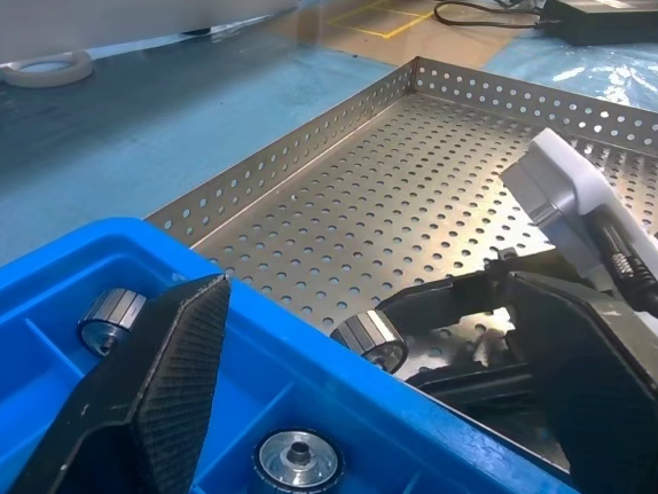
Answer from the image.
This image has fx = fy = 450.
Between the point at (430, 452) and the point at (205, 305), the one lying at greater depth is the point at (430, 452).
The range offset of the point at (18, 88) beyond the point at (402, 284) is 195 millimeters.
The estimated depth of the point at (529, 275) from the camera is 98 millimeters.
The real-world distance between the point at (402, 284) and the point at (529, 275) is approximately 182 millimeters.
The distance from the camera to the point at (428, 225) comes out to 328 millimeters.
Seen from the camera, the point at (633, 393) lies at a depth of 64 millimeters.
